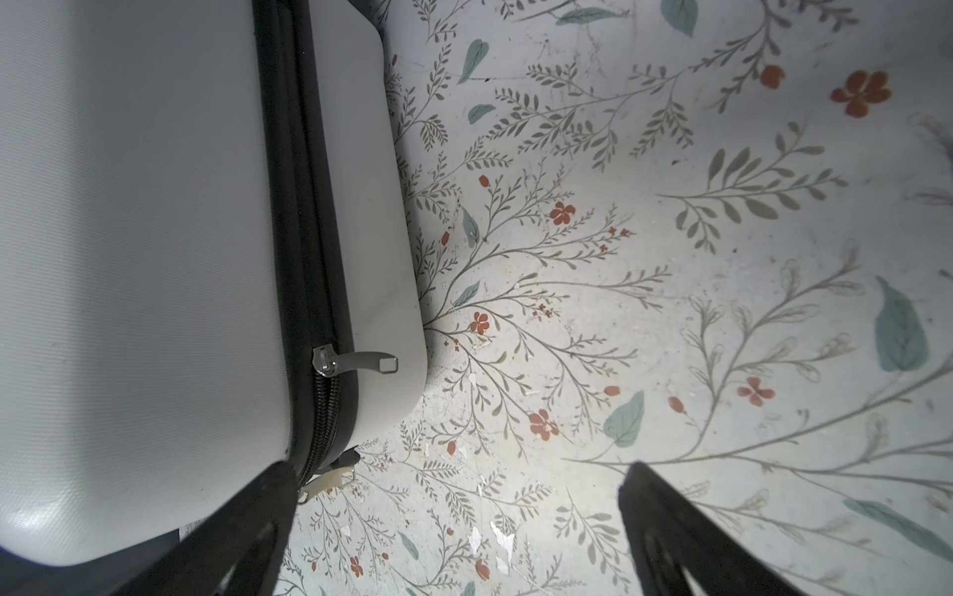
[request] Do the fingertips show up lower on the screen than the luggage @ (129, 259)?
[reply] Yes
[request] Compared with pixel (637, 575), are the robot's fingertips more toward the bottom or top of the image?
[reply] Top
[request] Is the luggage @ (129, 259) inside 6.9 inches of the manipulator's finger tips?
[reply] Yes
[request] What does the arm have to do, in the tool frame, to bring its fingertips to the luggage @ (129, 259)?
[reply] 4.7 inches left; 1.6 inches up; 2.1 inches forward
